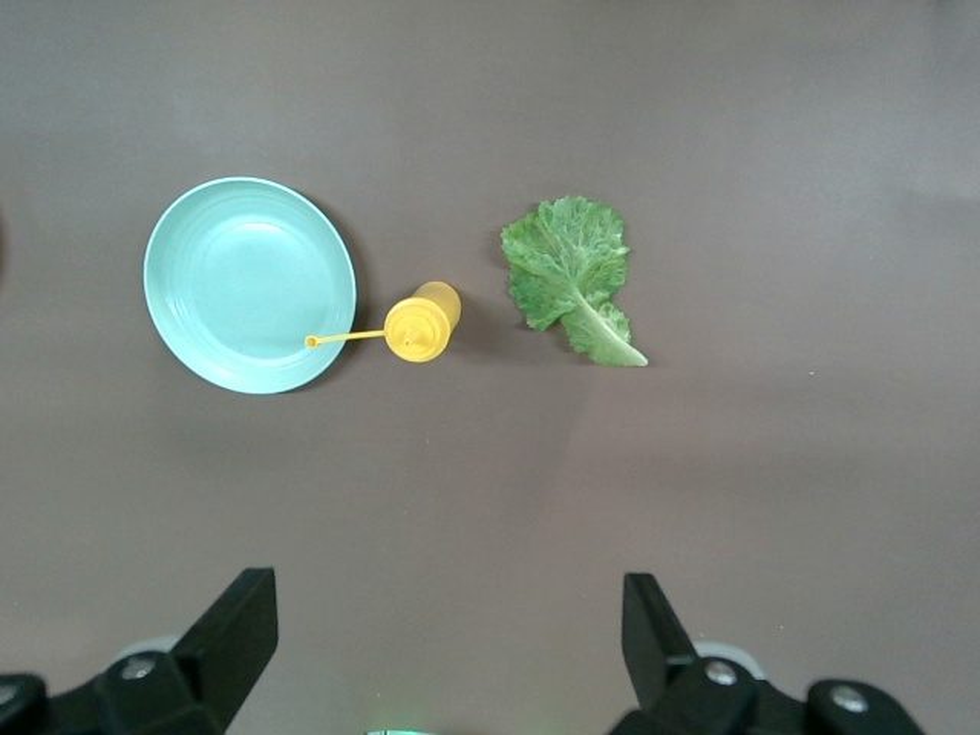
<question>How far is the green lettuce leaf at x=567, y=251 from the end of the gripper fingers?
Options: 67 centimeters | 41 centimeters</question>
<answer>41 centimeters</answer>
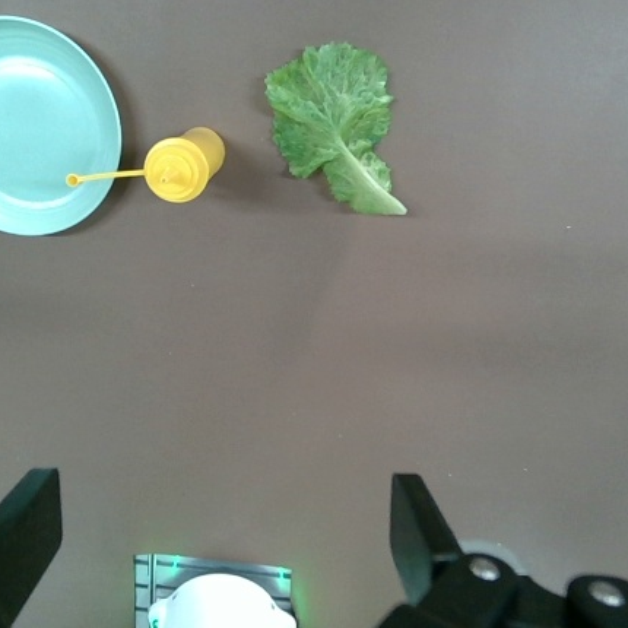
<question>How far is the green lettuce leaf at x=330, y=101 from the end of the gripper fingers?
Options: 90 centimeters | 61 centimeters | 42 centimeters | 28 centimeters</question>
<answer>42 centimeters</answer>
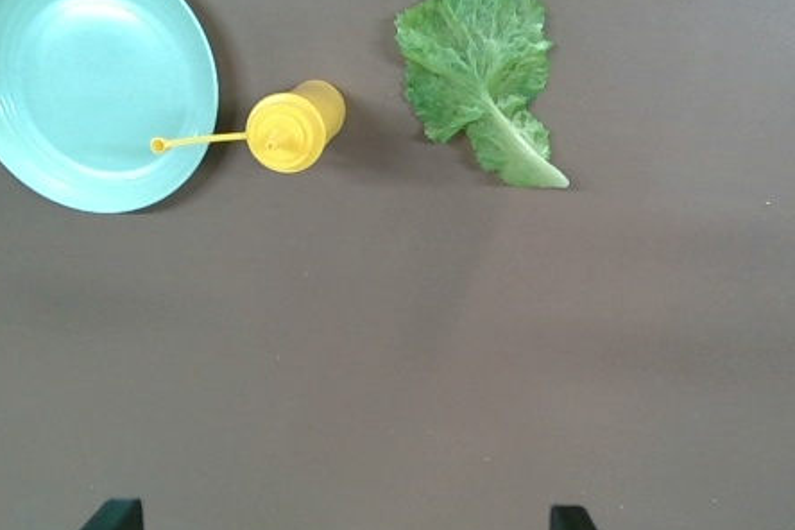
<question>How far is the green lettuce leaf at x=475, y=45 from the end of the gripper fingers?
Options: 21 centimeters | 82 centimeters | 42 centimeters</question>
<answer>42 centimeters</answer>
